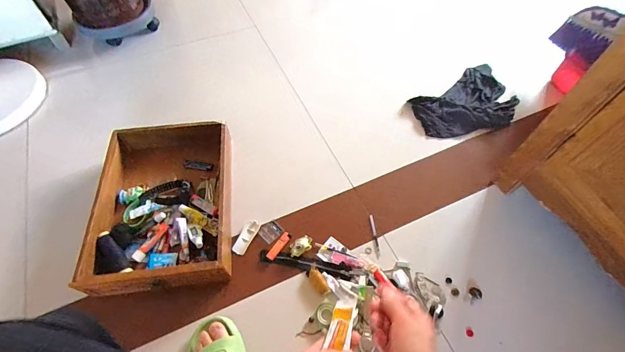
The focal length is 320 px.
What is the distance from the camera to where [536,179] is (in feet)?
2.423

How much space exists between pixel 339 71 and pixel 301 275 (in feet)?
2.677

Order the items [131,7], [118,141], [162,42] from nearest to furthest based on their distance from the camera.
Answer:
1. [118,141]
2. [131,7]
3. [162,42]

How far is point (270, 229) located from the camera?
31.35 inches

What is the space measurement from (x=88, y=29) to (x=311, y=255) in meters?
1.139

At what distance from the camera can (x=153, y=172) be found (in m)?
0.863

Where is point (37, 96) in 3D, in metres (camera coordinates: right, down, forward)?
(-0.905, -0.262, 1.062)

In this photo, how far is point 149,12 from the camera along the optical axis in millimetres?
1200

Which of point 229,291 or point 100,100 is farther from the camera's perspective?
point 100,100

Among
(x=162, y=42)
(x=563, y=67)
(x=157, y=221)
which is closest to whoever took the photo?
(x=157, y=221)

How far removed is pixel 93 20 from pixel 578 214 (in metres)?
1.532

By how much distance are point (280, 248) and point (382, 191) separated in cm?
29.8

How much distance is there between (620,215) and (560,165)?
0.430 ft

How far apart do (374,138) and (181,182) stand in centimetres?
56.2

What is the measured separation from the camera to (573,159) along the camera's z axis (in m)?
0.644

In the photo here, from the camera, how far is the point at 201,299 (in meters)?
0.698

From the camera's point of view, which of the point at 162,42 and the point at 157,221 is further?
the point at 162,42

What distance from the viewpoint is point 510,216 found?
0.789 m

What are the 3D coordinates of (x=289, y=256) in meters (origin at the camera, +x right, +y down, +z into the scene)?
(-0.054, 0.191, 0.770)

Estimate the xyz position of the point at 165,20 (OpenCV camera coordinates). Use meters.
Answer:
(-0.570, -0.599, 1.248)

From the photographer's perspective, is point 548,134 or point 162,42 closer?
point 548,134

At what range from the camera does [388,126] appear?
3.282 feet

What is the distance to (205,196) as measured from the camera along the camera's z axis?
0.810 m
